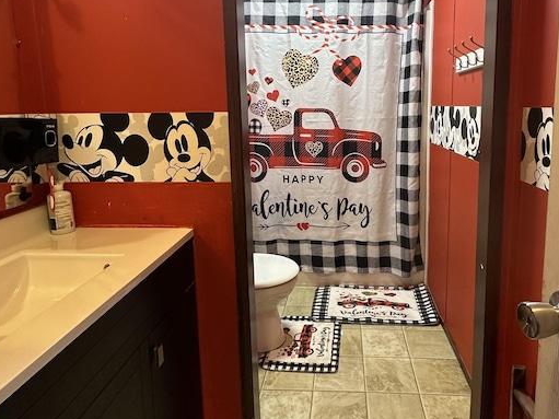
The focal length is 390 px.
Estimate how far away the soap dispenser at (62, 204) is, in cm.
125.1
